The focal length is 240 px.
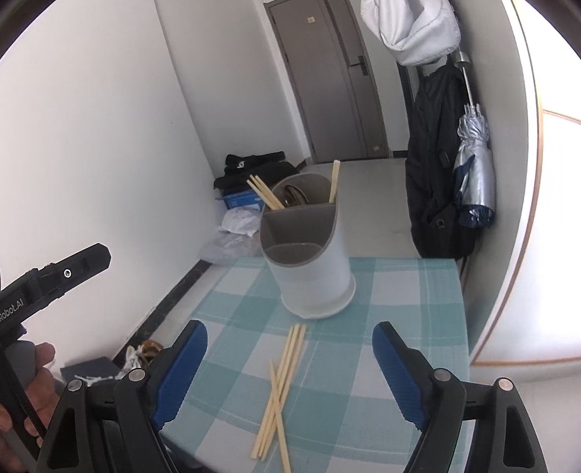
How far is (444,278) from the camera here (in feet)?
1.054

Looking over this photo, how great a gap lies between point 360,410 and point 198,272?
4.133 ft

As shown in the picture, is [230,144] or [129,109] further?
[230,144]

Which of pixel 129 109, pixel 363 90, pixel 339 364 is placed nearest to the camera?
pixel 339 364

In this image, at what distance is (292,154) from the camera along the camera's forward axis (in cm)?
243.0

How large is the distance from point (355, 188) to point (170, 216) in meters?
1.322

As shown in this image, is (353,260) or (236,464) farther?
(353,260)

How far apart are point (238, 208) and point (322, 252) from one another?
125.7 cm

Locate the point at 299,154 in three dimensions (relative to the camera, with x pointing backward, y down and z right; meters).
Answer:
(-2.563, -0.898, 0.100)

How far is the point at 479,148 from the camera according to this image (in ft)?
1.034

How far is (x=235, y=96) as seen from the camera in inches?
63.83

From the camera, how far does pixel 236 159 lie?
1.593 m

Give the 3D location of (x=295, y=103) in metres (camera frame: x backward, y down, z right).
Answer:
(-2.338, -1.425, 0.050)

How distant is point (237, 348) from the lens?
12.77 inches

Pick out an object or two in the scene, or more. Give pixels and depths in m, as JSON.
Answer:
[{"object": "loose chopsticks", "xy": [283, 389], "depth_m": 0.250}]

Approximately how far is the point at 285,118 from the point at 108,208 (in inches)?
75.87

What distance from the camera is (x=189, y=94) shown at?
1234 millimetres

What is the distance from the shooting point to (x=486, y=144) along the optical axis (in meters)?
0.313
